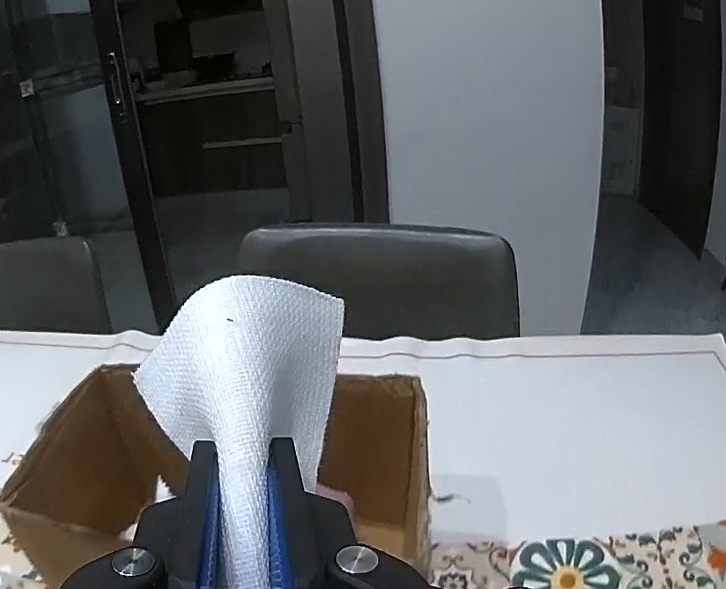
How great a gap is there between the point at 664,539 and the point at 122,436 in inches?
17.81

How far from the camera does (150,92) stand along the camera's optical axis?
3170 mm

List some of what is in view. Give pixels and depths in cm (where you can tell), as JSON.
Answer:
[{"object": "patterned tile cloth", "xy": [673, 587]}, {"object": "white paper towel", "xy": [246, 376], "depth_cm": 11.6}, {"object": "box", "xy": [396, 464], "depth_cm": 36.8}]

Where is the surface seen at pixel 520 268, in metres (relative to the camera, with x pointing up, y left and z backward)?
(0.074, -0.445, -1.483)

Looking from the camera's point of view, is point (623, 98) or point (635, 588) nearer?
point (635, 588)

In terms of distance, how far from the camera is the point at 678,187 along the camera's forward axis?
2713 mm

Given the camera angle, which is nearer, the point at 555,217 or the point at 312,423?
the point at 312,423

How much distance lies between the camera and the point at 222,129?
321.3 centimetres

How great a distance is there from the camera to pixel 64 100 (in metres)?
1.42

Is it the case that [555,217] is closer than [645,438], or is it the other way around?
[645,438]

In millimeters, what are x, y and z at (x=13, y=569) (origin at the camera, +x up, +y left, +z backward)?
(-232, 277, -338)

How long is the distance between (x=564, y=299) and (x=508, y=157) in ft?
1.49

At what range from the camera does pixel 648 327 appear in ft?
6.47

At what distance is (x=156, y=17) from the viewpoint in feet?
10.31

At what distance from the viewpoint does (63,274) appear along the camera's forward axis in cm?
69.9

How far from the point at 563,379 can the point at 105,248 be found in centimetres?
158.7

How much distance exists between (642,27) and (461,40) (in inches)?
97.75

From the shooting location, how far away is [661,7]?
2520 millimetres
